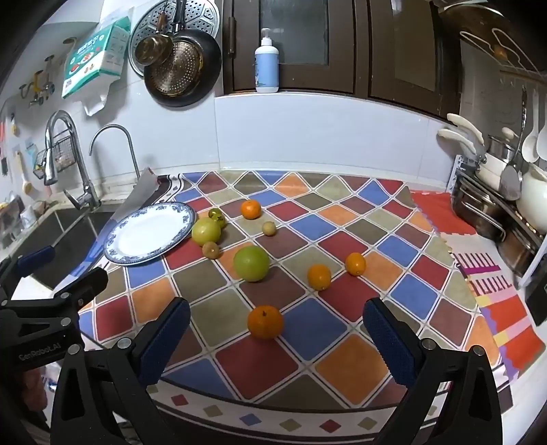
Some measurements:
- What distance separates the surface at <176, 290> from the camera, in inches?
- 10.9 in
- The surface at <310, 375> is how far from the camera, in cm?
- 18.6 cm
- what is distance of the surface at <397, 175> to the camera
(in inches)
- 20.8 in
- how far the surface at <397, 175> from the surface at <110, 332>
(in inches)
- 29.1 in
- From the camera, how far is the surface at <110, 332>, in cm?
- 20.4 cm
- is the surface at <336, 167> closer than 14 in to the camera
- no
